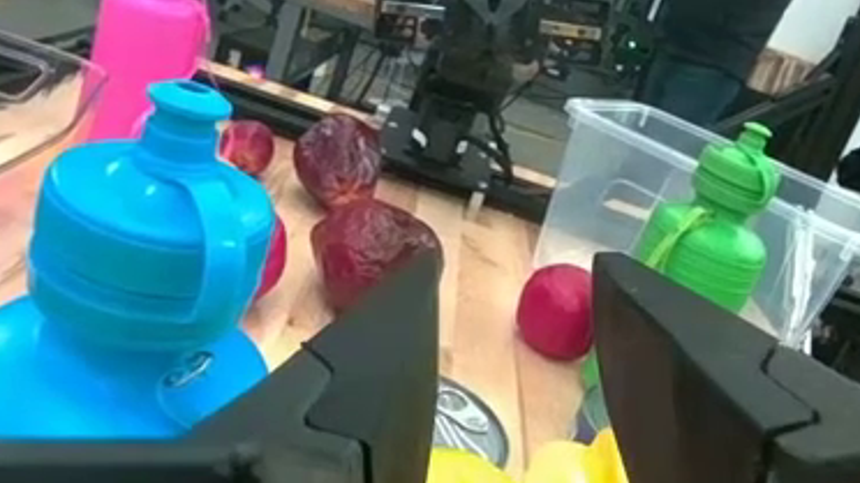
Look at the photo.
> do i go right to grab the bottle at column 139, row 308? Yes or no?
no
> Along the approach direction, how far is the bottle at column 139, row 308 past the fingertips? No need to be exact. Say it as you would aloud.
one inch
